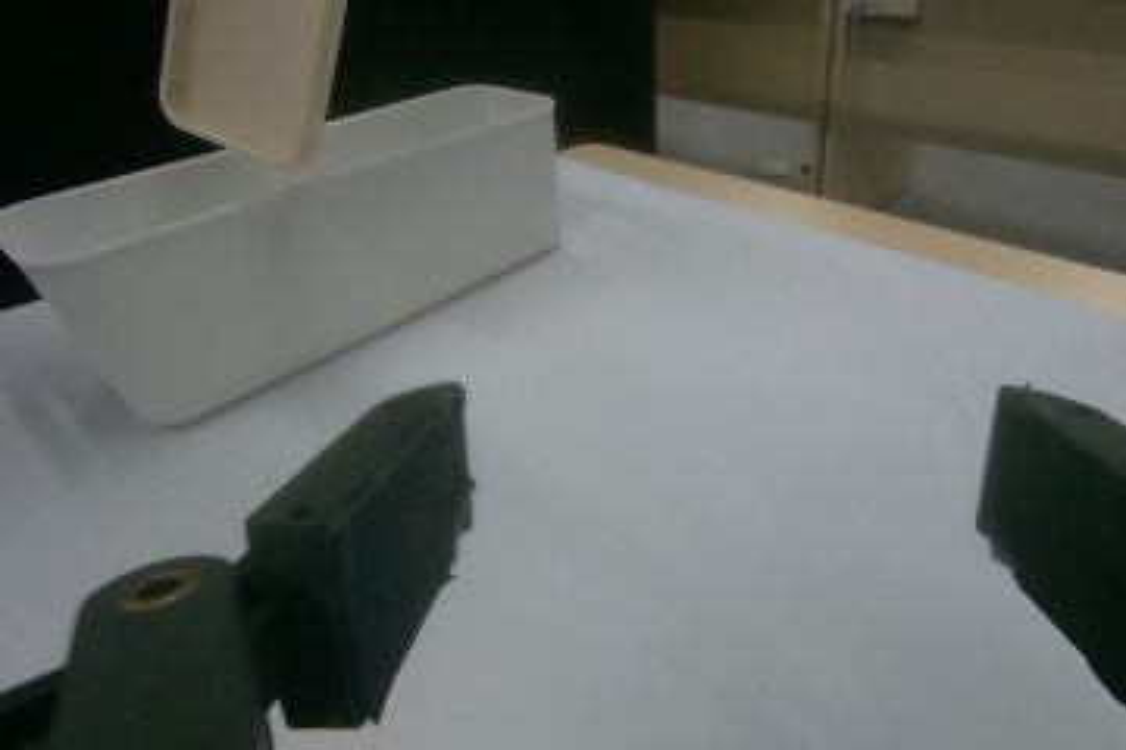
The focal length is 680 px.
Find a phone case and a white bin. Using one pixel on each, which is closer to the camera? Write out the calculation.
Phone case: at (248, 73), depth ≈ 28.8 cm
White bin: at (283, 267), depth ≈ 32.2 cm
Comparison: 28.8 < 32.2
Answer: phone case
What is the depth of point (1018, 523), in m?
0.093
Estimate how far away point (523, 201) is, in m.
0.413
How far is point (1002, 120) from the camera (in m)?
1.452
